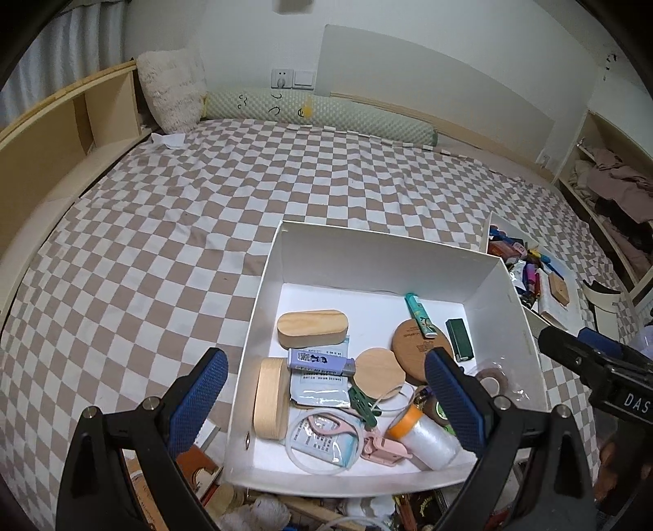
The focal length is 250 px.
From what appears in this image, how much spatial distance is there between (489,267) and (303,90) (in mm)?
873

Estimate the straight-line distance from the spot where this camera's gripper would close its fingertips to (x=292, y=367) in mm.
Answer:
136

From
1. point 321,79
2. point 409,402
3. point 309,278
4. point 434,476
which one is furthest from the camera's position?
point 321,79

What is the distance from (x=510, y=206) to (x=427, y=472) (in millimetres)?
739

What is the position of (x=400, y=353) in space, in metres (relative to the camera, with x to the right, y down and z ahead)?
(0.093, 0.092, 0.281)

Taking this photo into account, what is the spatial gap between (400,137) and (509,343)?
0.744 m

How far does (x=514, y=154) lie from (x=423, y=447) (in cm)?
118.3

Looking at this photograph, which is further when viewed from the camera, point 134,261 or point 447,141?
point 447,141

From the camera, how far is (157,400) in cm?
6.5

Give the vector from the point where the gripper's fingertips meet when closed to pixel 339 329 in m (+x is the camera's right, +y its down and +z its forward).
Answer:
(0.019, 0.026, 0.154)

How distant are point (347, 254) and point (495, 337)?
22.9 cm

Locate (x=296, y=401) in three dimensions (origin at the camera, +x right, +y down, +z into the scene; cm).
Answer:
(-2.7, 13.0, 23.6)

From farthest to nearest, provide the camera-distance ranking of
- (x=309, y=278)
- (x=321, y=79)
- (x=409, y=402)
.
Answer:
(x=321, y=79) → (x=309, y=278) → (x=409, y=402)

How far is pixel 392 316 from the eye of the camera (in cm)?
33.2

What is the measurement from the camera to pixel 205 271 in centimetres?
34.6

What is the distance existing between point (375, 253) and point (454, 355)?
18.4 centimetres

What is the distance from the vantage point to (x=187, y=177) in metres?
0.480

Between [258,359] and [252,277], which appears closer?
[258,359]

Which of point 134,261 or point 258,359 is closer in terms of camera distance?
point 258,359

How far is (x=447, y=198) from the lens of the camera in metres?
0.542

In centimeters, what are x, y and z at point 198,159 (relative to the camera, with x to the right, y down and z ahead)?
(-31.9, -29.7, 53.0)

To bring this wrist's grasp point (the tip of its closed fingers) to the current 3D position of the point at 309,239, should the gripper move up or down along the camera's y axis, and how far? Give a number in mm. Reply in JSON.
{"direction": "up", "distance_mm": 78}

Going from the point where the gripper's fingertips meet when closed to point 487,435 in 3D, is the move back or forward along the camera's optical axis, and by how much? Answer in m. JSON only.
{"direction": "back", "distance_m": 0.076}

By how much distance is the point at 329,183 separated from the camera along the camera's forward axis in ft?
1.677

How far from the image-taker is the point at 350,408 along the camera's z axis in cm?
24.3

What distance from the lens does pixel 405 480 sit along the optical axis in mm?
185

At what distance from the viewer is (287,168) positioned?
0.534 metres
